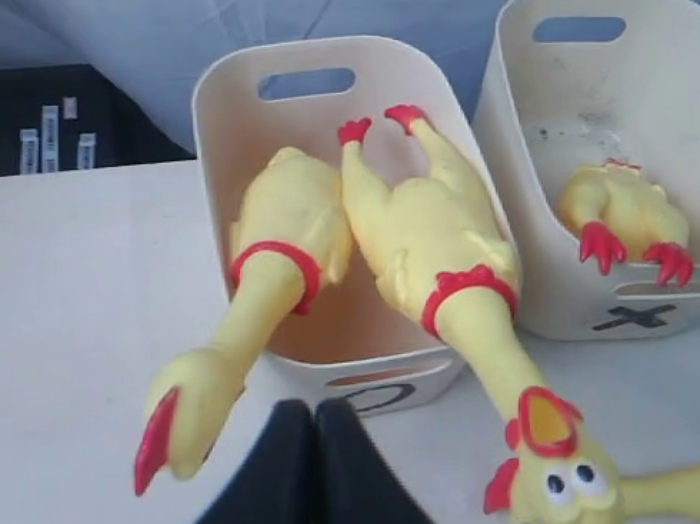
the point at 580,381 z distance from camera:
550 mm
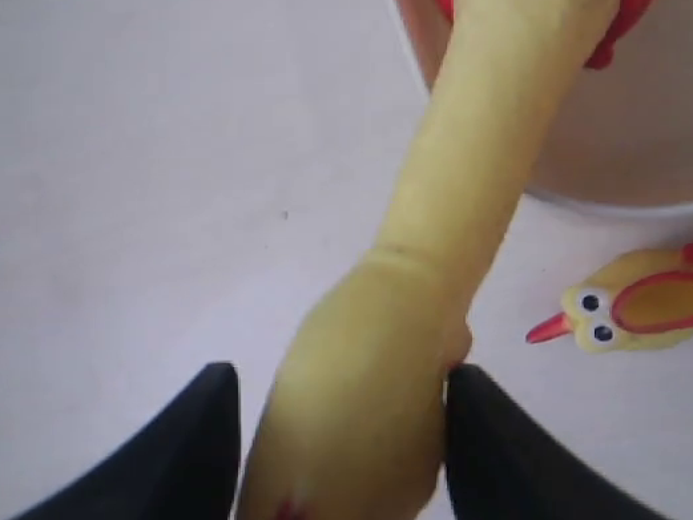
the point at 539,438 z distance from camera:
92 mm
